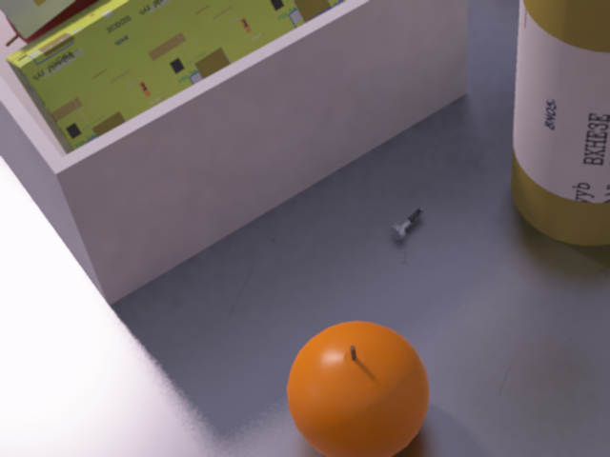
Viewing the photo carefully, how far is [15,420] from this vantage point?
0.693 m

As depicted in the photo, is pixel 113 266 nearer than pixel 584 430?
No

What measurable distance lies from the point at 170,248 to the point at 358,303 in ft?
0.368

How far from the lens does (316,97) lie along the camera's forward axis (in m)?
0.718

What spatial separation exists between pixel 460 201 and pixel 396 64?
0.292 ft

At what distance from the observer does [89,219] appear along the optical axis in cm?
67.3

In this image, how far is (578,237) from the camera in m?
0.721

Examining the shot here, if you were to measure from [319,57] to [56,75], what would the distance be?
0.467 ft

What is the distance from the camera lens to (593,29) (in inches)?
23.34

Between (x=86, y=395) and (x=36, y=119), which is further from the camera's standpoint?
(x=36, y=119)

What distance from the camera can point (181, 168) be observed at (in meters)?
0.690

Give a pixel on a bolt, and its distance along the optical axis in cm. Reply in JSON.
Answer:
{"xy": [400, 228], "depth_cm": 73.4}

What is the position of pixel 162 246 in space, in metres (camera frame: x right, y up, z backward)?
(-0.081, -0.010, -0.725)

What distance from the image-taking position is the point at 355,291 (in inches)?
28.41

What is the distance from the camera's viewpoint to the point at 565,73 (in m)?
0.624

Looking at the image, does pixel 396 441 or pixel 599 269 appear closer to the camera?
pixel 396 441

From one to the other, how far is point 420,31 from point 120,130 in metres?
0.192

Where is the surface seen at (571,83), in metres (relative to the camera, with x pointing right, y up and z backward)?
(0.130, 0.071, -0.626)
